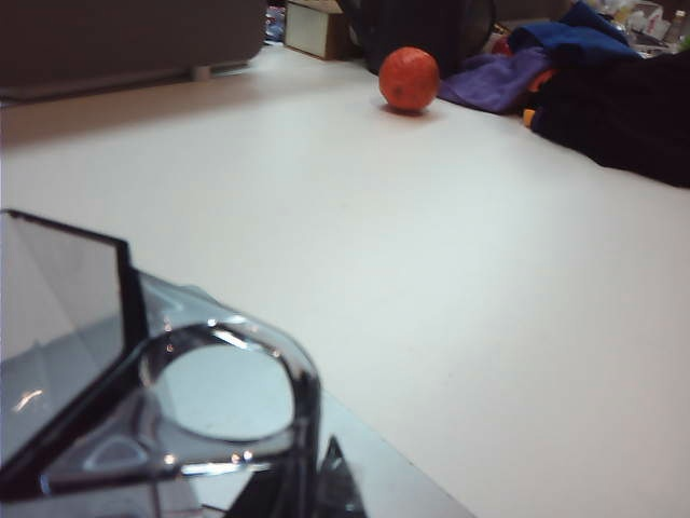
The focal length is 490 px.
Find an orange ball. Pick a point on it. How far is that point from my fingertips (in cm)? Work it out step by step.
Where the fingertips would meet: pixel (306, 456), depth ~ 9.5 cm
Orange ball: pixel (408, 79), depth ~ 59.7 cm
Forward = object depth - fingertip depth = 59.7 - 9.5 = 50.2 cm
Right of the fingertips ~ 7.5 cm
Down from the fingertips ~ -25.8 cm
Total distance = sqrt(forward**2 + right**2 + down**2) = sqrt(50.2**2 + 7.5**2 + (-25.8)**2) = 56.9 cm
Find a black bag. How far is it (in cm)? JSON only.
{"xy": [625, 120], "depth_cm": 56.2}
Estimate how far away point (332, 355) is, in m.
0.260
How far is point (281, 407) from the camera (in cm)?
20.4
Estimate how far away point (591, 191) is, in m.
0.496
